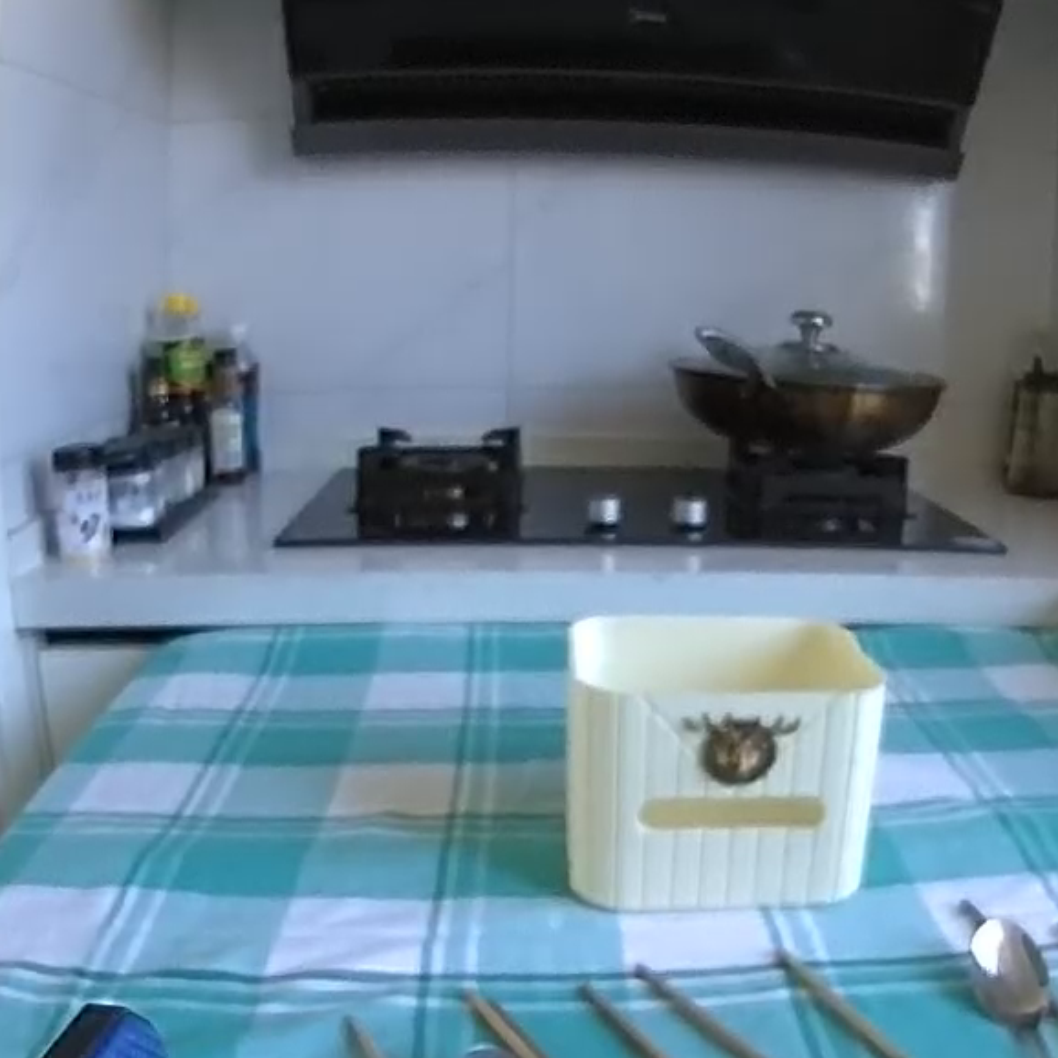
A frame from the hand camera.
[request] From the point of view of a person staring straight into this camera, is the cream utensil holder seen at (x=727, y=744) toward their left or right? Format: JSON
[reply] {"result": "left"}
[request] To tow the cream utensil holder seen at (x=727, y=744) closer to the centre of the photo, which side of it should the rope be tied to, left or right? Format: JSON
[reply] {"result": "left"}
